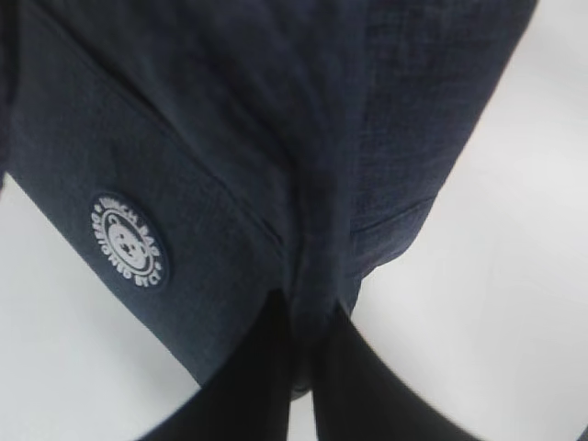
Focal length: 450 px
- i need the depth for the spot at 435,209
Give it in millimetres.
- The camera is 283 mm from the spot at 435,209.
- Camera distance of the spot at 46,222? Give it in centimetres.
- Its depth is about 24.2 cm.
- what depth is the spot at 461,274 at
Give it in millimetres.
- Its depth is about 274 mm.
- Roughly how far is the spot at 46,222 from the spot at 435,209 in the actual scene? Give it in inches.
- Approximately 8.8 in.
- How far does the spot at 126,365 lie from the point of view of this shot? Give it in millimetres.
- It's roughly 231 mm from the lens.
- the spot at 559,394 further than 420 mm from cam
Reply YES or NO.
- NO
